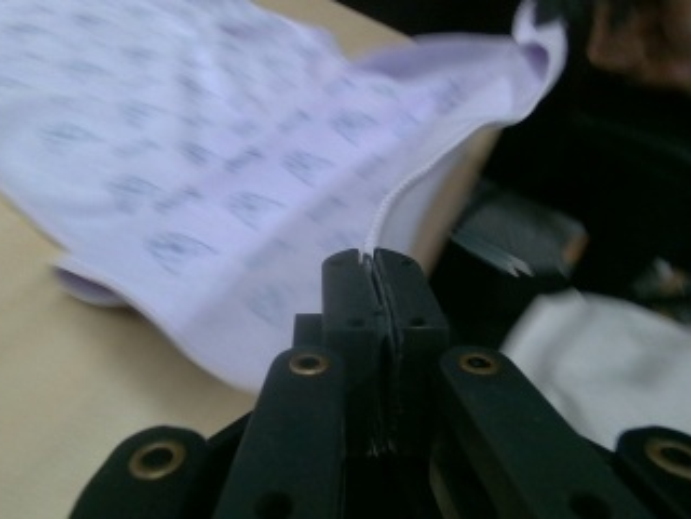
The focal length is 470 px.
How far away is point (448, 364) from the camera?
0.233ft

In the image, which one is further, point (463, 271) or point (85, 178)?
point (463, 271)

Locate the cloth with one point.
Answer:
[188, 184]

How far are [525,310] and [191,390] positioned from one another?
0.860ft

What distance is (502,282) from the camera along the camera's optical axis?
0.383 metres

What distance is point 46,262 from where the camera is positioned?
0.685ft

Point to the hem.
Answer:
(387, 197)

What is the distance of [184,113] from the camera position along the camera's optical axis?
312mm

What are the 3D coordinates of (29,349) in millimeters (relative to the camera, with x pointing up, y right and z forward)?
(-36, -127, 180)

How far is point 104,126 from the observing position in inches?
11.07

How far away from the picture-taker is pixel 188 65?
35.8 centimetres

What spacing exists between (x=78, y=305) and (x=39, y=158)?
4.03 inches

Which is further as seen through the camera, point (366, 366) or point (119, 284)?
point (119, 284)

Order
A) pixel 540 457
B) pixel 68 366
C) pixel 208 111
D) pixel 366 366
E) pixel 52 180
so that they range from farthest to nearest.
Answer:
pixel 208 111 > pixel 52 180 > pixel 68 366 > pixel 366 366 > pixel 540 457

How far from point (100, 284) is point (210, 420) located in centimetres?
7.5

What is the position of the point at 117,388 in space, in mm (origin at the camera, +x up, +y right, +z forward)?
(-52, -92, 183)

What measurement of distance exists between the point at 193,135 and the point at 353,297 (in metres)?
0.248

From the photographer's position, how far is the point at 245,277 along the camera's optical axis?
0.212 meters

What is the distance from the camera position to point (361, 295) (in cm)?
8.9
